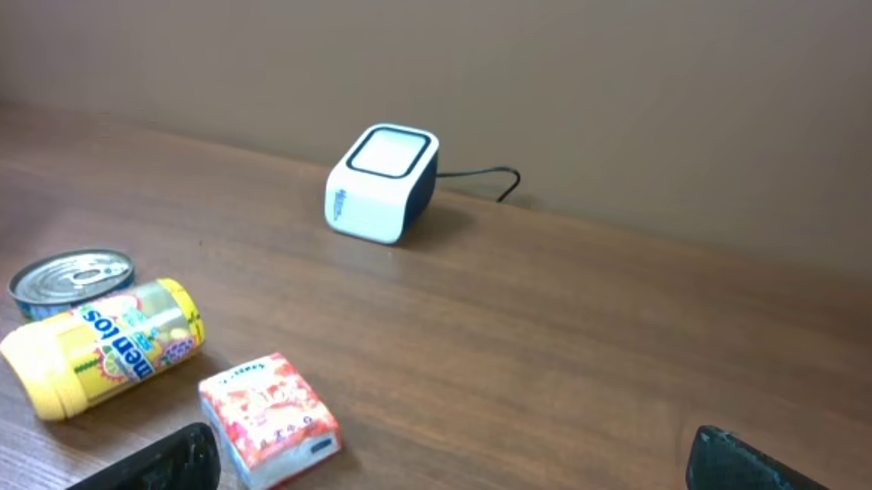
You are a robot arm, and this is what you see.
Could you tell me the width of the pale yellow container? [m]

0.054

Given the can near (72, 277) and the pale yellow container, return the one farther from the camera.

can

